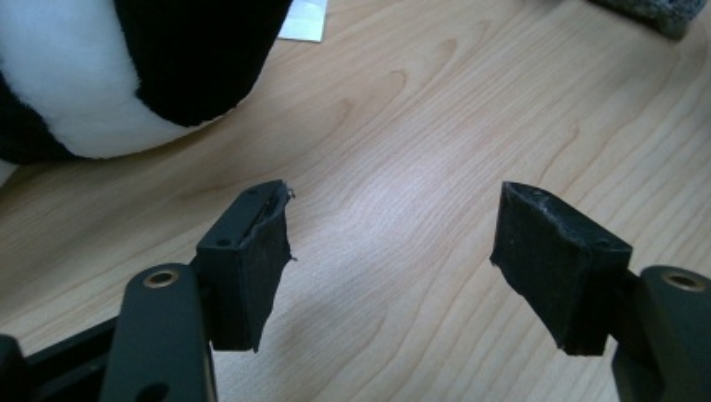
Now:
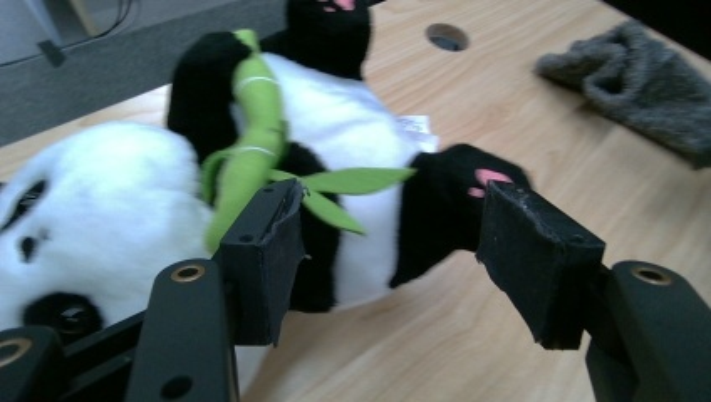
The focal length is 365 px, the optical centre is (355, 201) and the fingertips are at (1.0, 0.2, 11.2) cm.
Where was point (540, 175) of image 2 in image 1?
[462, 44]
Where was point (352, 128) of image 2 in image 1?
out of view
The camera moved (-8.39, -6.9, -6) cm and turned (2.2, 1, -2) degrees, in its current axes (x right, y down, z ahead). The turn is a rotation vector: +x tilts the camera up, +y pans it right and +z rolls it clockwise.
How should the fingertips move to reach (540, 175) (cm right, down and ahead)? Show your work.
In image 1: (462, 44)
Lens distortion: small
Without the rotation = (462, 44) rotated by (-2.2, -1, 2) degrees = (459, 65)
Shift in y = 65 - 175 = -110 px
Pixels from centre = 65 - 201 = -136 px
Depth = (focal length * move down - pixels from centre * move ahead) / shift = (365 * (-6.9) - (-136) * (-6)) / (-110) = (-2518.5 - 816) / (-110) = -3334.5 / (-110) = 30.3 cm
Right of the camera = (x - centre x) * depth / focal length = (540 - 355) * 30.3 / 365 = 15.4 cm
Down from the camera = (y - centre y) * depth / focal length = (175 - 201) * 30.3 / 365 = -2.2 cm
From the fingertips = (right, down, depth) - fingertips = (15.4, -2.2, 30.3) - (1.0, 0.2, 11.2) = (14.4, -2.4, 19.1) cm
Is that point where the fingertips would close? no
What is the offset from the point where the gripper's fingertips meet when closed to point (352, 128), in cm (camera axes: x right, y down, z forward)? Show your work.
In image 1: out of view, so can't triangulate
Estimated depth ~ 16.1 cm
Right of the camera = (x - centre x) * depth / focal length = (352 - 355) * 16.1 / 365 = -0.1 cm
Down from the camera = (y - centre y) * depth / focal length = (128 - 201) * 16.1 / 365 = -3.2 cm
From the fingertips = (right, down, depth) - fingertips = (-0.1, -3.2, 16.1) - (1.0, 0.2, 11.2) = (-1.1, -3.4, 4.9) cm
Is that point where the fingertips would close? no
